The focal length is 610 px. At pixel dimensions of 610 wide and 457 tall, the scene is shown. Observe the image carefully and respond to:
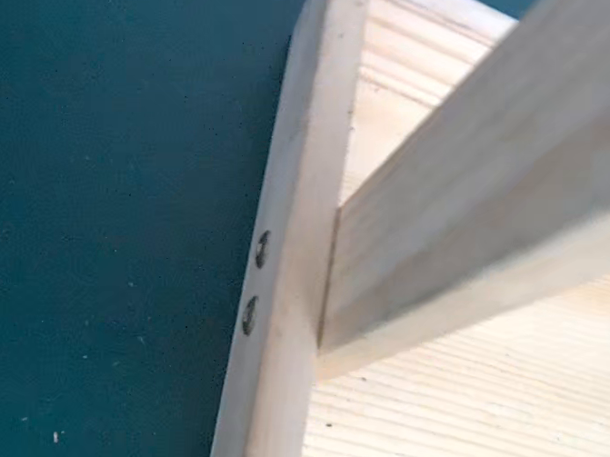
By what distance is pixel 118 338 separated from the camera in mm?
205

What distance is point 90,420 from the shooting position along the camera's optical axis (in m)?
0.194

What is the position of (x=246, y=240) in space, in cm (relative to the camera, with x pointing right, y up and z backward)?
(-2.1, -0.5, -23.0)

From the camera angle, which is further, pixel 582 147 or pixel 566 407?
pixel 566 407

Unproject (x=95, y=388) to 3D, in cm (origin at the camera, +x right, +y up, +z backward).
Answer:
(-6.6, -4.8, -19.7)

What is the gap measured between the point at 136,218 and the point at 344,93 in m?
0.083

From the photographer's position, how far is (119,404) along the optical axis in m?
0.198

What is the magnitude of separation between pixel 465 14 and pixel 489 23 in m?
0.011

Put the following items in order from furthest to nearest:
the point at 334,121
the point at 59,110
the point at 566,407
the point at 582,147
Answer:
1. the point at 566,407
2. the point at 59,110
3. the point at 334,121
4. the point at 582,147

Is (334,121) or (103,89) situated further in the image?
(103,89)

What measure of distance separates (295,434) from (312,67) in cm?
10.9

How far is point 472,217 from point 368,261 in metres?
0.045

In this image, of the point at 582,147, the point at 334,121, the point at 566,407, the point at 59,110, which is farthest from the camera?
the point at 566,407

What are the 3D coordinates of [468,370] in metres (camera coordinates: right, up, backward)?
(0.067, -0.054, -0.240)

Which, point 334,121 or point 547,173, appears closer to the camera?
point 547,173

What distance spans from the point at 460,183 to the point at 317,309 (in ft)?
0.221

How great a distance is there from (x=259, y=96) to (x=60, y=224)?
0.089 m

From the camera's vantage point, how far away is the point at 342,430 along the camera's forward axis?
0.216 m

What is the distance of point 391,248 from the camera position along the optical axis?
0.142 meters

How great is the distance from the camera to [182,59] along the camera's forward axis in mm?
245

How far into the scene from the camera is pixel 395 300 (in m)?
0.132

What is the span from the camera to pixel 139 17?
246 millimetres

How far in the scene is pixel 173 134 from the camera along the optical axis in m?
0.234
